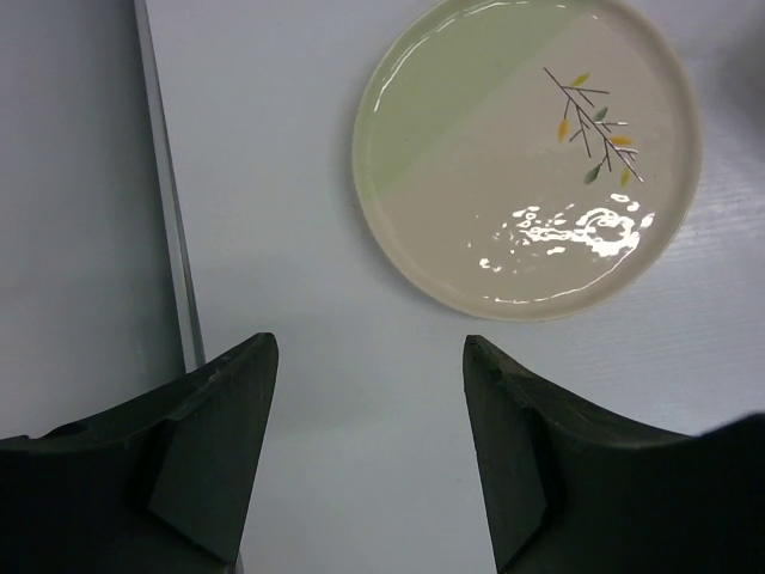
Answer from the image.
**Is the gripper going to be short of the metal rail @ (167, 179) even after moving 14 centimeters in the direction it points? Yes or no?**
yes

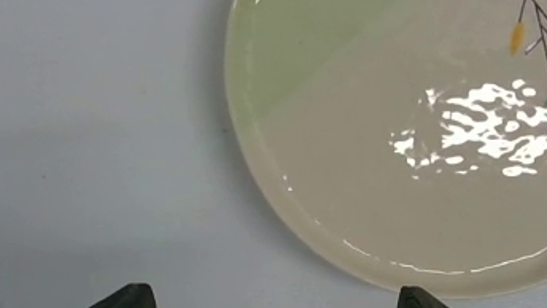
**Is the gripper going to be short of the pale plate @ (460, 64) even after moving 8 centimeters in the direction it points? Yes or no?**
yes

